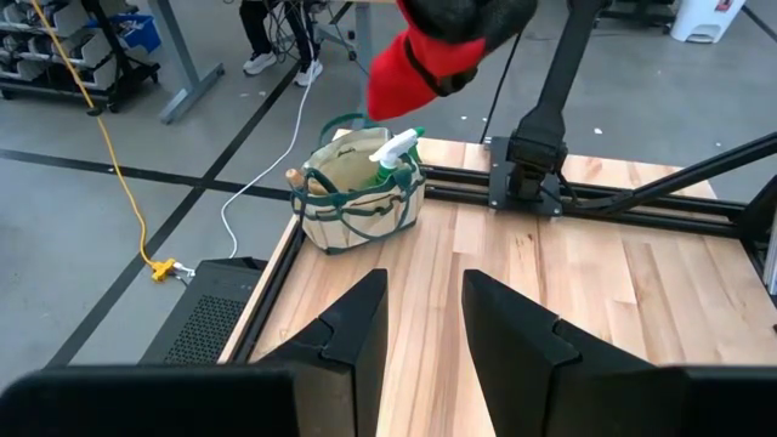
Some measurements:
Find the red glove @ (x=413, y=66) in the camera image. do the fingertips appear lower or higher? lower
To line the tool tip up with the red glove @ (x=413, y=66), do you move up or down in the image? up
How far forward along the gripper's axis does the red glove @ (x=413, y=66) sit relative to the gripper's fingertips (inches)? ~7.8 in
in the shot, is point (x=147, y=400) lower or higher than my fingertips lower
